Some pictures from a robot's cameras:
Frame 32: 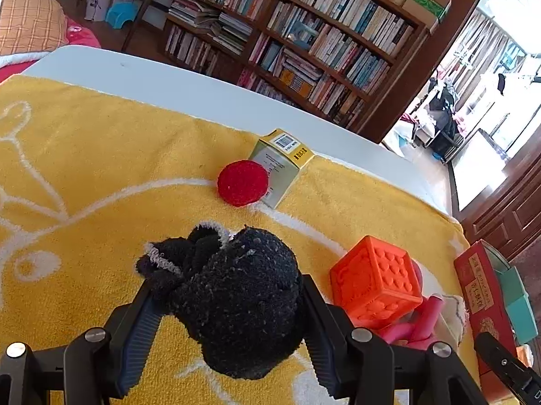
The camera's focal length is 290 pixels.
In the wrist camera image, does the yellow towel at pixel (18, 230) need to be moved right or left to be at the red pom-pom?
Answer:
right
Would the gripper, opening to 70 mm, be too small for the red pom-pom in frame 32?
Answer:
no
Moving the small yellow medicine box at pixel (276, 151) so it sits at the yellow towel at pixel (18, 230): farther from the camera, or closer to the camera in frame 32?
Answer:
closer
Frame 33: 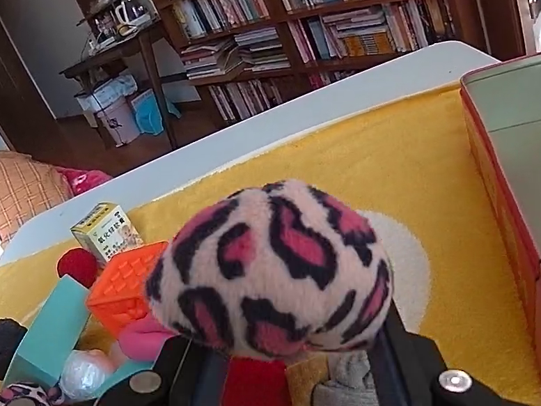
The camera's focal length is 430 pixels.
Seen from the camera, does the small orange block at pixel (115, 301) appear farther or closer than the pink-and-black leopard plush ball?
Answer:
farther
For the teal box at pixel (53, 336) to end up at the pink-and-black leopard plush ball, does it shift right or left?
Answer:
right
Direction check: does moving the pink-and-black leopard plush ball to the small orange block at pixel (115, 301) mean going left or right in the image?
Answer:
left
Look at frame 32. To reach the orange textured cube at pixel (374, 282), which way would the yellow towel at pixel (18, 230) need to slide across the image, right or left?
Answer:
right
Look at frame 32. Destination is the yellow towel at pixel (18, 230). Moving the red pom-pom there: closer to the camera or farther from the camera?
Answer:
closer
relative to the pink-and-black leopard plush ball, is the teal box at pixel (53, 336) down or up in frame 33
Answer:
down
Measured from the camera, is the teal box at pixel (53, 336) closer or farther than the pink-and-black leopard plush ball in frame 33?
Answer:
farther
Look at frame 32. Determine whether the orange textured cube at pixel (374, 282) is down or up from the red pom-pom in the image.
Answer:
down
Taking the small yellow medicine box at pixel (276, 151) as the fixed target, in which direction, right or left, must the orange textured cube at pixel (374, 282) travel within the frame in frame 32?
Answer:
left
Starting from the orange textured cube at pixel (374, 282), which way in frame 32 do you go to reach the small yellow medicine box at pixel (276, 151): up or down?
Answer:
up
